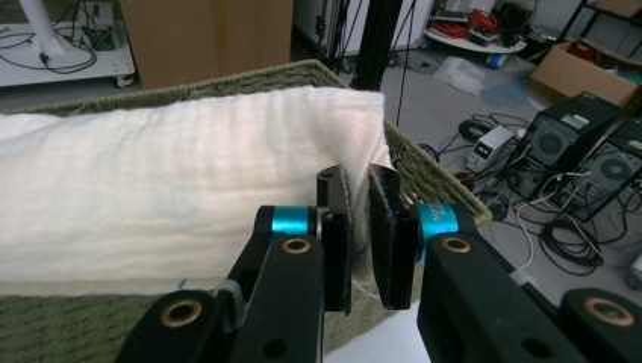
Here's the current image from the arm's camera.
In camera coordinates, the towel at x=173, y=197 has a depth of 4.8 inches.
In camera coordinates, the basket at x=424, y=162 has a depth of 10.9 inches.
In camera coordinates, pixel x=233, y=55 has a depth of 64.6 inches.
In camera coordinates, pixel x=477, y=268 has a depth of 2.4 inches.
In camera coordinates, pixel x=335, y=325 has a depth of 9.0 inches.
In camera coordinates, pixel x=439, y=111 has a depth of 75.3 inches.
